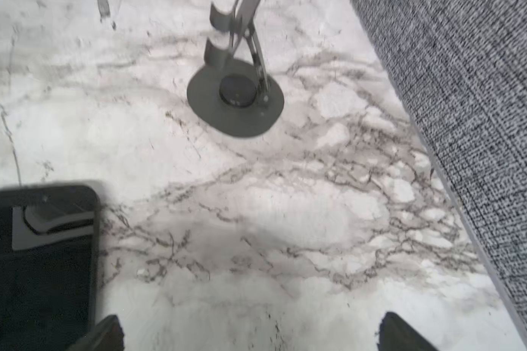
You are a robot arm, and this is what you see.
(1) Does the phone at (13,288) appear on the left or right relative to the tool tip?
Solution: Left
(2) what's the forward distance to the phone at (13,288) from the fingertips along the gripper's pointing direction
Answer in inches.
Solution: 1.4 inches
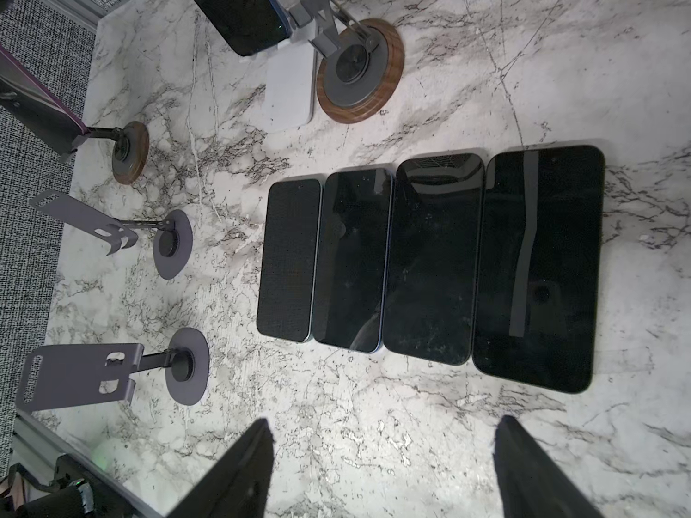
(3) Does the grey phone stand at (68,374) appear on the left or right relative to the tool tip?
Solution: Left
(4) what's the forward distance to the grey phone stand at (68,374) from the fingertips along the gripper's pointing direction
Answer in inches.
Solution: 6.1 inches
